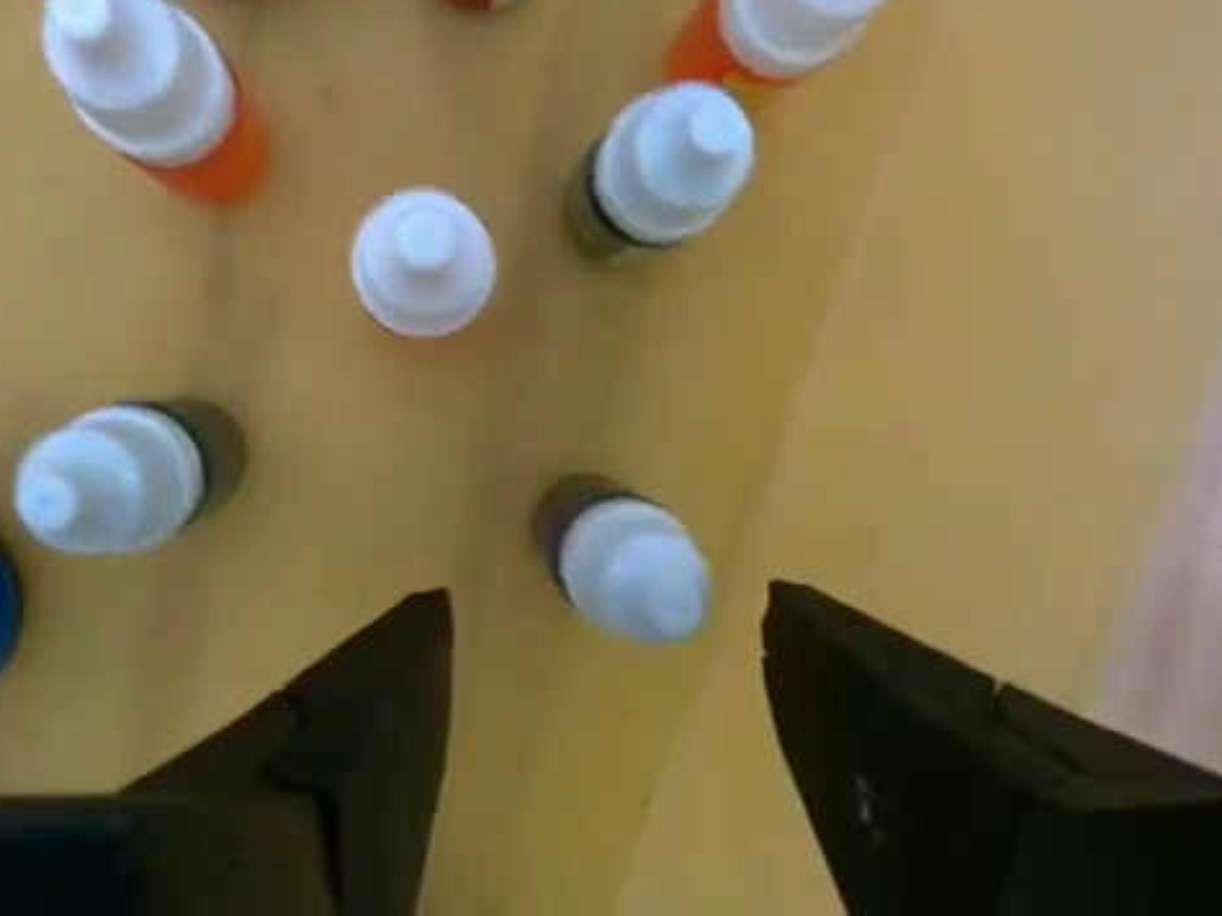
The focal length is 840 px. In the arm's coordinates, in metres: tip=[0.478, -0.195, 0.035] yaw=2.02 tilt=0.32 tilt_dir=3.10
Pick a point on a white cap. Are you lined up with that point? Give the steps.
White cap: at (423, 248)
Spot straight below the gripper: (600, 606)
Offset right in the picture ≈ -0.023 m
Offset up in the picture ≈ 0.043 m
Picture right, in the arm's axes = (cos(yaw), sin(yaw)) = (cos(2.02), sin(2.02)) = (-0.434, 0.901)
Picture up, in the arm's axes = (-sin(yaw), cos(yaw)) = (-0.901, -0.434)
Move = offset right * picture right + offset up * picture up = -0.023 * (-0.434, 0.901) + 0.043 * (-0.901, -0.434) = (-0.029, -0.039) m
New position = tip + move = (0.478, -0.195) + (-0.029, -0.039) = (0.449, -0.234) m
Distance to move = sqrt((-0.029)^2 + (-0.039)^2) = 0.049 m
Lined up (within 0.02 m)? 0.049 >= 0.02, so no
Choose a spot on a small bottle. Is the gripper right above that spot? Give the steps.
Small bottle: at (142, 70)
Spot straight below the gripper: (600, 606)
Offset right in the picture ≈ -0.052 m
Offset up in the picture ≈ 0.061 m
Picture right, in the arm's axes = (cos(yaw), sin(yaw)) = (cos(2.02), sin(2.02)) = (-0.434, 0.901)
Picture up, in the arm's axes = (-sin(yaw), cos(yaw)) = (-0.901, -0.434)
Move = offset right * picture right + offset up * picture up = -0.052 * (-0.434, 0.901) + 0.061 * (-0.901, -0.434) = (-0.032, -0.073) m
New position = tip + move = (0.478, -0.195) + (-0.032, -0.073) = (0.446, -0.268) m
Distance to move = sqrt((-0.032)^2 + (-0.073)^2) = 0.080 m
Lined up (within 0.02 m)? 0.080 >= 0.02, so no
